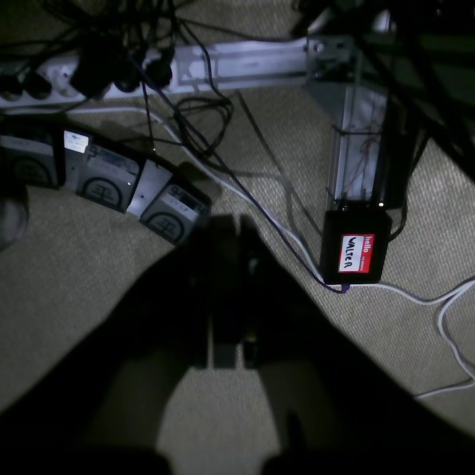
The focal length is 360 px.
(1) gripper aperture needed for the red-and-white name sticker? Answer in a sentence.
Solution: I'd estimate 5.2 cm.
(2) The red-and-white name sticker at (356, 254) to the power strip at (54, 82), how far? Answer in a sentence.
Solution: That's roughly 52.1 cm.
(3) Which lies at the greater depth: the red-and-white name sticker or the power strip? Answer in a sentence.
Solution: The red-and-white name sticker is more distant.
